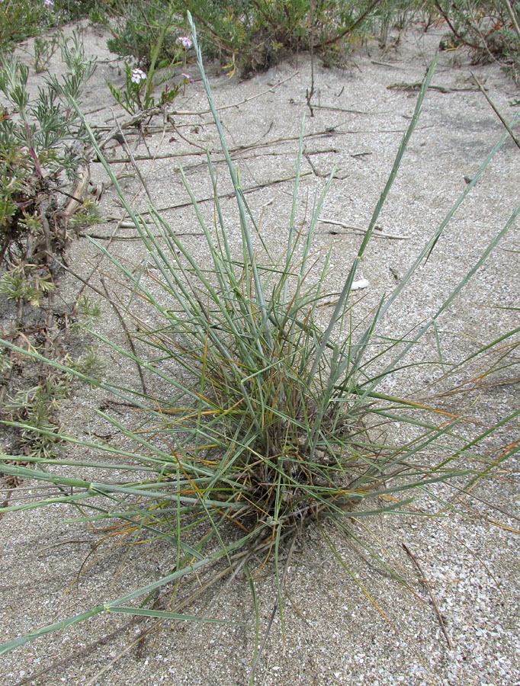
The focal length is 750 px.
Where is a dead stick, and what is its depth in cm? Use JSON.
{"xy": [430, 593], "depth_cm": 58.2}
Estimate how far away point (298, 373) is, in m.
0.661
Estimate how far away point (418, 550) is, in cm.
61.0
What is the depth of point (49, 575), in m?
0.618
